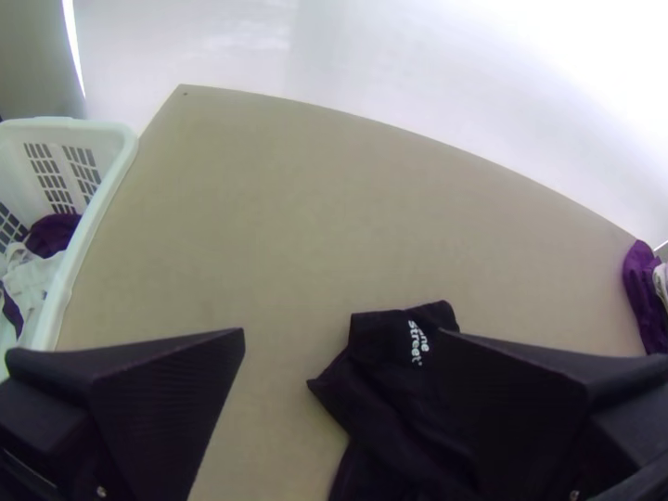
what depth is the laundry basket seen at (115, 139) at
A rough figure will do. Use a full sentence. The distance between the lens and the laundry basket seen at (115, 139) is 13 in.
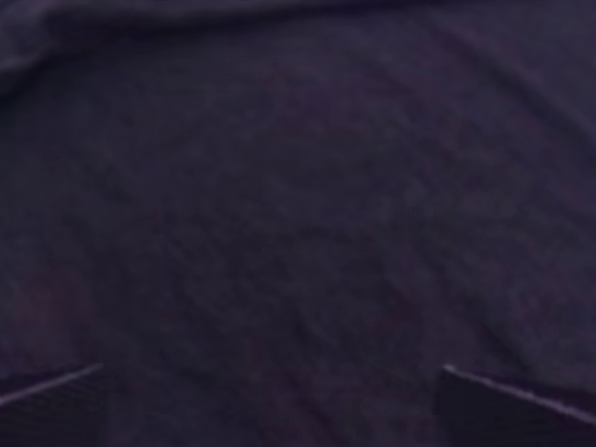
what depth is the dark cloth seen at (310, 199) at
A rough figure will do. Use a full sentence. The distance between the lens and the dark cloth seen at (310, 199) is 10 in.
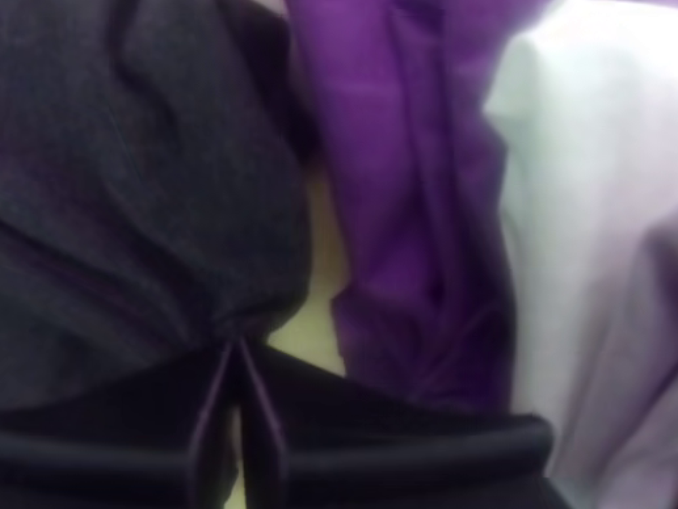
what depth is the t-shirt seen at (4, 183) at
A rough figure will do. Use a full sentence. The distance between the lens and the t-shirt seen at (4, 183) is 4 in.
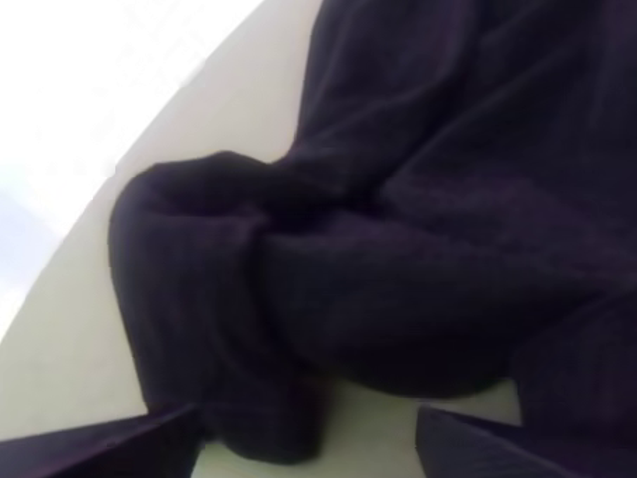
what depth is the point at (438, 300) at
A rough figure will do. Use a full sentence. The distance between the lens and the point at (438, 300) is 5 in.
